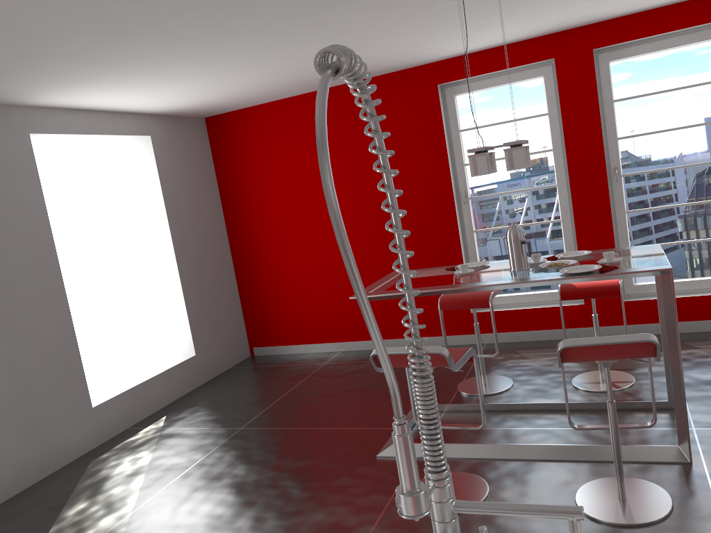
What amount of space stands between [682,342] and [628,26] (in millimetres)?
2532

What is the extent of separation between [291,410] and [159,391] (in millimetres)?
1366

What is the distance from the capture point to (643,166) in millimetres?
5108

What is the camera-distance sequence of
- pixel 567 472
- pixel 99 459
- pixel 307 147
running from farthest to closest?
pixel 307 147, pixel 99 459, pixel 567 472

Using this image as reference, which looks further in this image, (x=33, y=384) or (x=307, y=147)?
(x=307, y=147)

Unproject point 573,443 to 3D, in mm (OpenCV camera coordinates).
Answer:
(1234, 1006, 3490)

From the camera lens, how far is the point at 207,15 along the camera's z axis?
311 centimetres

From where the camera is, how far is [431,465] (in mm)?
917

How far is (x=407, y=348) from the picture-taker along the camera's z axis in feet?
2.96

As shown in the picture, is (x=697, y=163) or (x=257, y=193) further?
(x=257, y=193)

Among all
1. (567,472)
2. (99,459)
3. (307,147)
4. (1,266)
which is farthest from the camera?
(307,147)

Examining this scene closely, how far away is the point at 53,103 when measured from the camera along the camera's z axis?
4530 mm

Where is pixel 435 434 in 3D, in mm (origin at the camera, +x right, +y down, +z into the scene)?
(118, 250, 916)

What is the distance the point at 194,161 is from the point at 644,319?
446 centimetres

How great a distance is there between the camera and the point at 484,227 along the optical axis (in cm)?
569

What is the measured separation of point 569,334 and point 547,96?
208 cm

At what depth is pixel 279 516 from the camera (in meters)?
3.23

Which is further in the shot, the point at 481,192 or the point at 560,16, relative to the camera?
the point at 481,192

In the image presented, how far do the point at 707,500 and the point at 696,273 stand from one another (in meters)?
2.84

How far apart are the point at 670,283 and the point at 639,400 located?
1.26 m

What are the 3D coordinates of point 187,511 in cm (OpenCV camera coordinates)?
(-94, 138, 346)

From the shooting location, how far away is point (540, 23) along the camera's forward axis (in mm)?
4611

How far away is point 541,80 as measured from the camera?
528 cm
